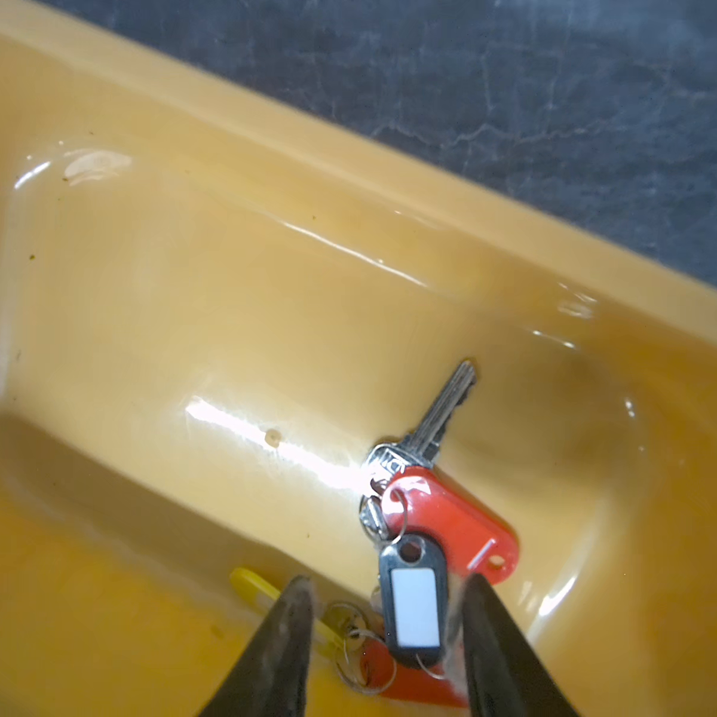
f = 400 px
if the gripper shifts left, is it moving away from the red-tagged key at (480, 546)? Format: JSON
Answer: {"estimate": true}
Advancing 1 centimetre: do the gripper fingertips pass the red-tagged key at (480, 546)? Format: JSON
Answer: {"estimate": false}
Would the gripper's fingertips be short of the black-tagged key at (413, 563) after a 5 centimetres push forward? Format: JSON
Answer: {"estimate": false}
